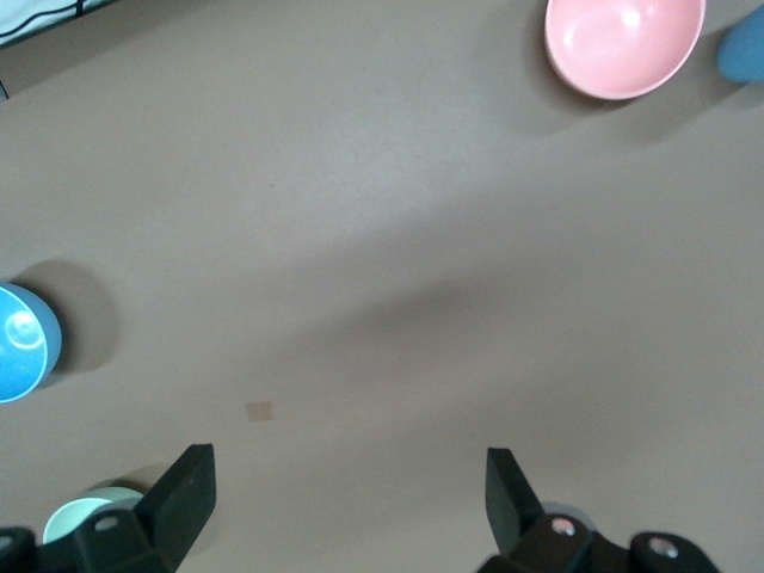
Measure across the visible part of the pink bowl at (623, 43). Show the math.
Real size ≈ 12.4 cm
Edge pixels: (547, 50), (691, 50)
Size in the image = 691 - 547 = 144 px
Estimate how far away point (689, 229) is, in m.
0.488
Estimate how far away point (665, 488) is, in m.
0.549
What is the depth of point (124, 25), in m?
0.467
